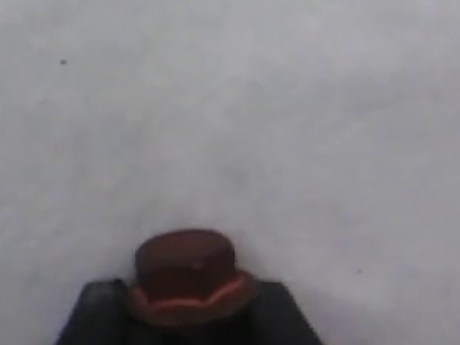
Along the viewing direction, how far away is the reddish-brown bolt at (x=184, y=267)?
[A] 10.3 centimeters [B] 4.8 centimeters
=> A
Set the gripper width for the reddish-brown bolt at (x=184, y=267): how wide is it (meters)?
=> 0.016 meters.
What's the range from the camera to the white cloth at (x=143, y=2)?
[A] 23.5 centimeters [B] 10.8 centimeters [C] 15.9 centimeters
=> B
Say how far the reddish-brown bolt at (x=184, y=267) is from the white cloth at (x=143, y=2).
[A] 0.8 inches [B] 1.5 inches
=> B
